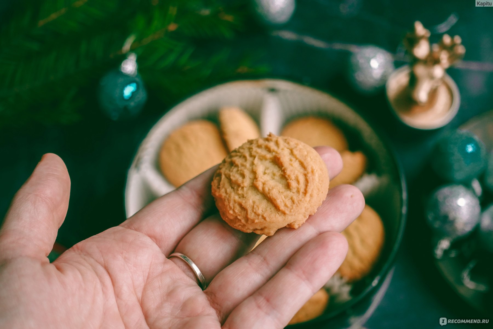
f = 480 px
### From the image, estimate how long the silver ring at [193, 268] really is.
2.0 cm

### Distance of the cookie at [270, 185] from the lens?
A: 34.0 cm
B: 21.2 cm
B

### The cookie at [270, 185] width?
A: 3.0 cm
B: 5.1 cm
B

